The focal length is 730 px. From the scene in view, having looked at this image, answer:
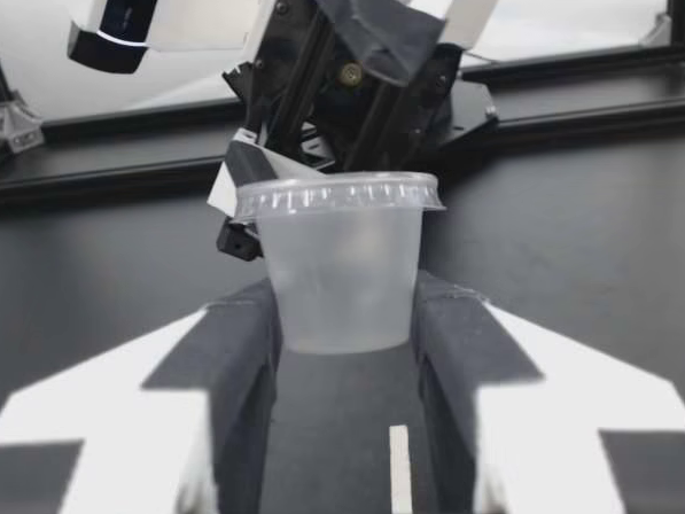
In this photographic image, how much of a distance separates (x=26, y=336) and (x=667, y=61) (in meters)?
0.64

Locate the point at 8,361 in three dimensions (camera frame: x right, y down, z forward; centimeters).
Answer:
(-20.7, 6.5, 45.9)

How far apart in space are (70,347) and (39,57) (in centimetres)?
53.7

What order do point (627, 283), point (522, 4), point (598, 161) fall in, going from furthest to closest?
point (522, 4) → point (598, 161) → point (627, 283)

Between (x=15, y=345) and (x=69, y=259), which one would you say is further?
(x=69, y=259)

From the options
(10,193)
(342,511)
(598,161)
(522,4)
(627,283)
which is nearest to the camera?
(342,511)

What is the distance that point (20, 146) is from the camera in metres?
0.81

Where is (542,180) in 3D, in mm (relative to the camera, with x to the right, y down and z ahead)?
(151, -58, 553)

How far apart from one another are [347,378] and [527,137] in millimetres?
325

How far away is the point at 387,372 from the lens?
0.39 metres

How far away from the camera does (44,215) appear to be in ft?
2.14

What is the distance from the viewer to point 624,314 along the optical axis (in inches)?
15.55

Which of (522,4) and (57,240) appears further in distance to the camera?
(522,4)

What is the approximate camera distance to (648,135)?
1.935ft

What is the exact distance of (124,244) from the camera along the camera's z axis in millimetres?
574

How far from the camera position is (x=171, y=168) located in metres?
0.66

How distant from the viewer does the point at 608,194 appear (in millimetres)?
517

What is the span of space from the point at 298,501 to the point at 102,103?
2.316ft

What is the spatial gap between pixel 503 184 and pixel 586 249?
11.6cm

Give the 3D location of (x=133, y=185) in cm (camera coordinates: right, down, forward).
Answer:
(-18.9, -6.5, 66.6)

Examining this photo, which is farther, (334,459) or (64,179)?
(64,179)

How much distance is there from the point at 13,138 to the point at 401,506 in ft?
2.21

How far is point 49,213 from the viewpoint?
65.2 cm
